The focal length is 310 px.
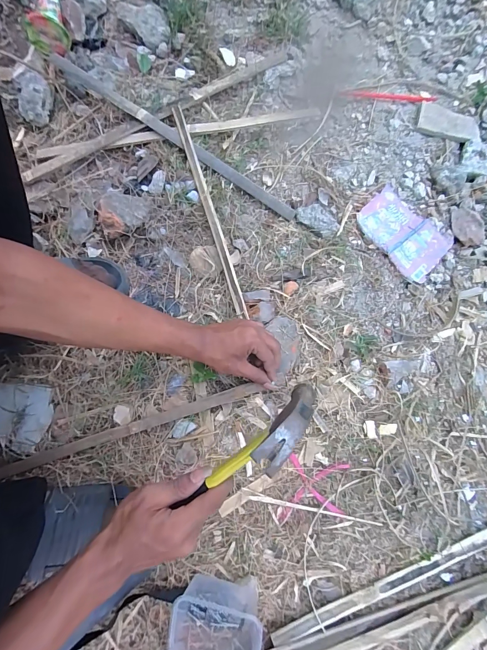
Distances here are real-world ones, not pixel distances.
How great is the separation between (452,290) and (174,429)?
19.55 inches

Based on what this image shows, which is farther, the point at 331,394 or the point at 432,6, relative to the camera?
the point at 432,6

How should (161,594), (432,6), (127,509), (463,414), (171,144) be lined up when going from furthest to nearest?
(432,6), (171,144), (463,414), (161,594), (127,509)

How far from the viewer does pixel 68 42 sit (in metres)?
0.586

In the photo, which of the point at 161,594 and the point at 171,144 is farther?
the point at 171,144

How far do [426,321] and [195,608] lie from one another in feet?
1.735

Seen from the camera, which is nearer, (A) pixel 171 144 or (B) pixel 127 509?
(B) pixel 127 509

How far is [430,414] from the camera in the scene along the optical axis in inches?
18.58

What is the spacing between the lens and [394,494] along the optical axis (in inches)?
17.06

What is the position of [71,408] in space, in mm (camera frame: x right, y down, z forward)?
(-247, 120, 444)

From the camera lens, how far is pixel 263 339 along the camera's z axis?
0.411m

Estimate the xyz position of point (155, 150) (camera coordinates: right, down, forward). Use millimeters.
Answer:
(-154, -303, 539)

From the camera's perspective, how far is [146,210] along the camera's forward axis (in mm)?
524

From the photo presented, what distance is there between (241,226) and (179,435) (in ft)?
1.123

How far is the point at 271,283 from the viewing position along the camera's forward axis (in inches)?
20.07

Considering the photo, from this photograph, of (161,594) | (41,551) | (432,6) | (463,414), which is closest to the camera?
(41,551)

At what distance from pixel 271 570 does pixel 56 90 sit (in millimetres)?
892

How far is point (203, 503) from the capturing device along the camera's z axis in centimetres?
29.7

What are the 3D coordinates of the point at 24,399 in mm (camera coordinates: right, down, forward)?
(-327, 112, 463)

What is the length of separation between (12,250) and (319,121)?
1.799ft

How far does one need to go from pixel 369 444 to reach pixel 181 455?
27.1 centimetres

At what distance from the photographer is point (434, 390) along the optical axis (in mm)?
483

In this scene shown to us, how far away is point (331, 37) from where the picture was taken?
0.607 metres
